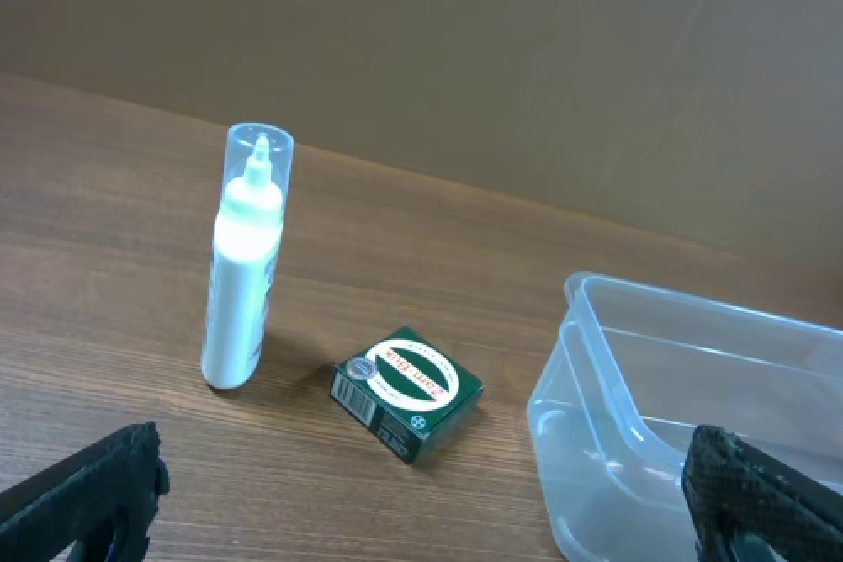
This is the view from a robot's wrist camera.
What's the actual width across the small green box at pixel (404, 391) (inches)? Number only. 2.6
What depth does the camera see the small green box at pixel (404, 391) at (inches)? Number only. 11.7
